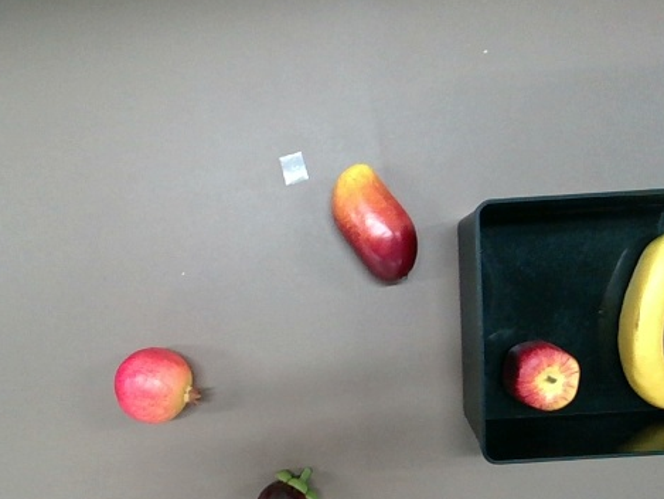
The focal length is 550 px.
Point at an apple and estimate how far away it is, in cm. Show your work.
Pixel: (541, 374)
Edge pixels: (527, 403), (555, 345)
Apparent size = √((555 - 527)² + (403 - 345)²) = 64 px
Real size ≈ 6.3 cm
Distance = focal length × real size / apparent size = 550 × 6.3 / 64 = 54.1 cm
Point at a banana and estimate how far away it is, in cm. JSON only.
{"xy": [651, 287], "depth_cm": 54.6}
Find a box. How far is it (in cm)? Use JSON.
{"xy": [547, 262], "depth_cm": 58.3}
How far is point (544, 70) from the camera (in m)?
0.559
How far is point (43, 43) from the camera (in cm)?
56.9
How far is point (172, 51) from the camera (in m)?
0.565
